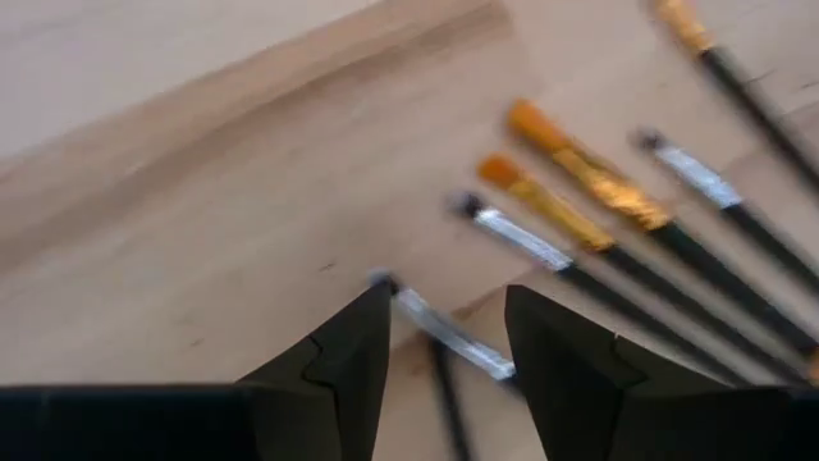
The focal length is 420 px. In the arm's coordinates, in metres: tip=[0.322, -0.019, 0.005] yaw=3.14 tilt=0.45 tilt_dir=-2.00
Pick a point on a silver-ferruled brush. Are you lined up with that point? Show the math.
Silver-ferruled brush: at (451, 336)
Spot straight below the gripper: (432, 299)
Gap right in the picture: about 0.006 m
Gap up in the picture: about -0.011 m
Picture right, in the arm's axes = (cos(yaw), sin(yaw)) = (cos(3.14), sin(3.14)) = (-1.000, 0.002)
Picture up, in the arm's axes = (-sin(yaw), cos(yaw)) = (-0.002, -1.000)
Move = gap right * picture right + gap up * picture up = 0.006 * (-1.000, 0.002) + (-0.011) * (-0.002, -1.000) = (-0.006, 0.011) m
Goal = tip + move = (0.322, -0.019) + (-0.006, 0.011) = (0.316, -0.008) m
Distance to move = sqrt((-0.006)^2 + 0.011^2) = 0.013 m
Lined up (within 0.02 m)? 0.013 < 0.02, so yes
